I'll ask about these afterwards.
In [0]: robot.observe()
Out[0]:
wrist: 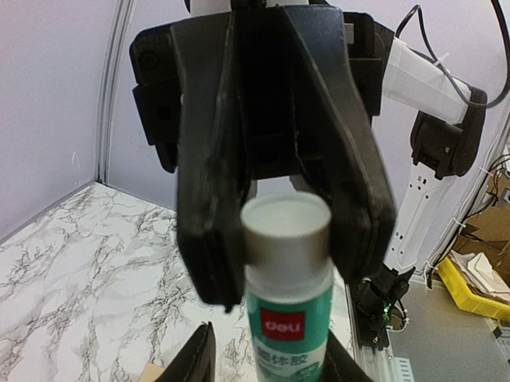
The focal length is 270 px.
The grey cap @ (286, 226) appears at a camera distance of 0.044 m.
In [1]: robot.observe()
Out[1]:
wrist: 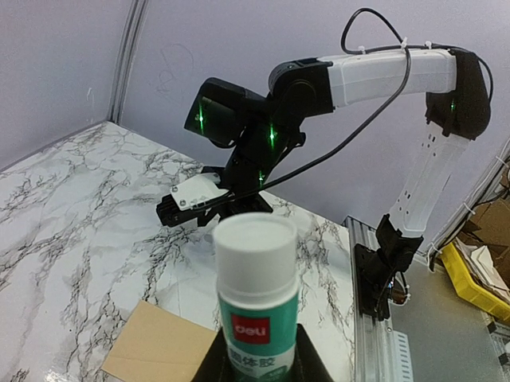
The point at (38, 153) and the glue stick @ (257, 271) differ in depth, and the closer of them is the glue stick @ (257, 271).
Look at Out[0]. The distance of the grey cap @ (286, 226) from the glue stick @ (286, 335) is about 0.025 m.
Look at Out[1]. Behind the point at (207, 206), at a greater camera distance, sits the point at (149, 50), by 0.272 m.
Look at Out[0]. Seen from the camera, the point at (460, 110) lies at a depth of 0.257 m.
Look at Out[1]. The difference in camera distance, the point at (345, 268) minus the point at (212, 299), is 0.162 m.
